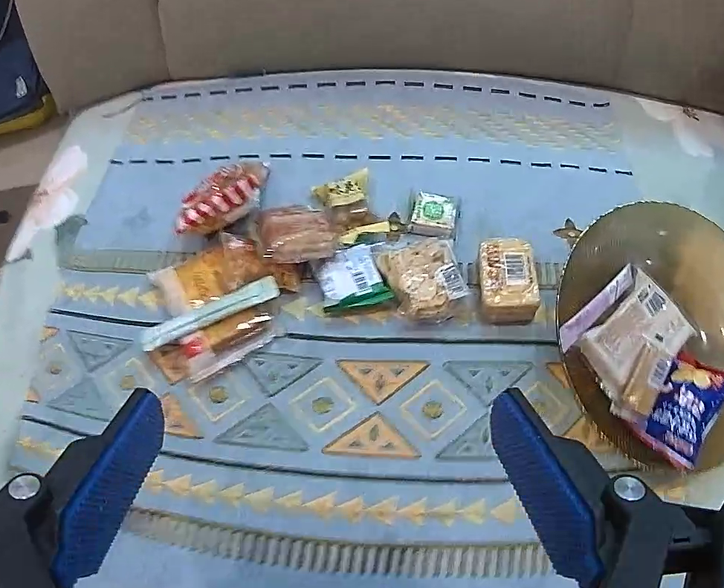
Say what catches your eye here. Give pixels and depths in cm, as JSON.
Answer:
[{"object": "bed", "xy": [325, 526], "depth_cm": 35.3}]

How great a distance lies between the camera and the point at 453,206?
46.5 centimetres

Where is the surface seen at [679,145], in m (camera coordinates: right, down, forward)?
(0.469, -0.207, 0.525)

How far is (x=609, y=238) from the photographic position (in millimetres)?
395

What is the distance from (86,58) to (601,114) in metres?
0.76

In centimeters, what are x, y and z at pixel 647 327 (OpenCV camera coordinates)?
(27.2, 3.4, 37.6)

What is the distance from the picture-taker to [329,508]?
0.36m

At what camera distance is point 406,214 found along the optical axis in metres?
0.48

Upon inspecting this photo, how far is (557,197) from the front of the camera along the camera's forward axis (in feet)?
1.59

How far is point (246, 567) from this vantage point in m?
0.34

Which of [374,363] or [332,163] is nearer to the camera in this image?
[374,363]

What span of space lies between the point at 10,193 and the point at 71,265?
16.80 inches

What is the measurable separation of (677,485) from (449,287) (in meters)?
0.31

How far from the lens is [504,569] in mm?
326

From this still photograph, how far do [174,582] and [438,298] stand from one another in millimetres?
353

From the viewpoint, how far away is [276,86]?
56.9cm

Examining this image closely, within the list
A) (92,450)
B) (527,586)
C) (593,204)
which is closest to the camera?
(92,450)

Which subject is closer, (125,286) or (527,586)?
(527,586)
